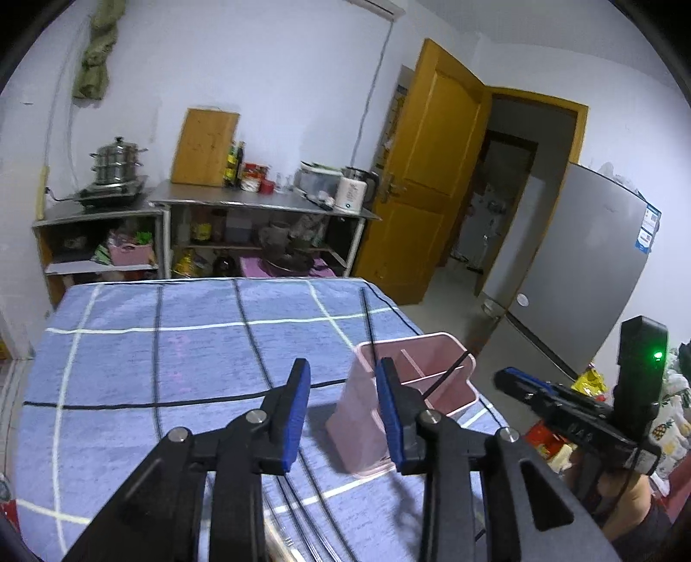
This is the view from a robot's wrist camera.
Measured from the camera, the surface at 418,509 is 23.2 cm away.
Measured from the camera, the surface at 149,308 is 39.1 cm away.
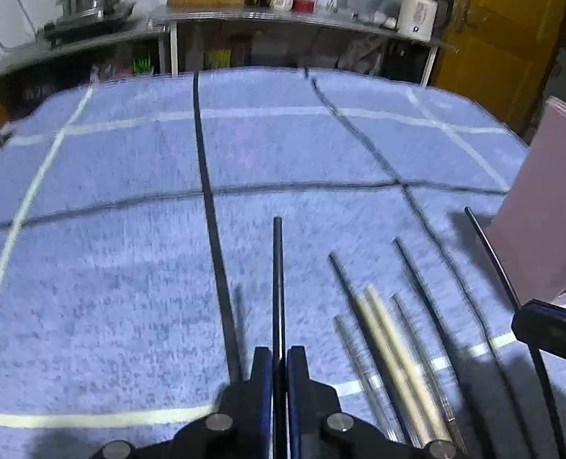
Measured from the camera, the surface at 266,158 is 28.9 cm away.
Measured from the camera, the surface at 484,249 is 24.0 cm away.
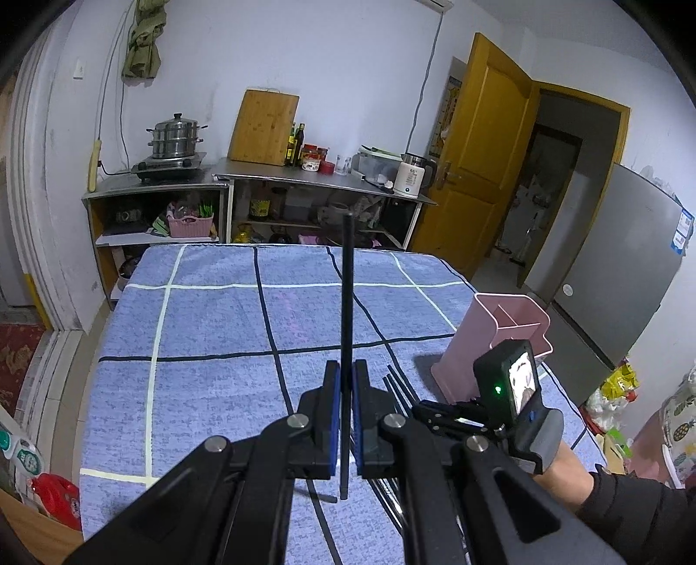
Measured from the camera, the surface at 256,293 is 42.2 cm away.
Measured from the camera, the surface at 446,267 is 69.0 cm away.
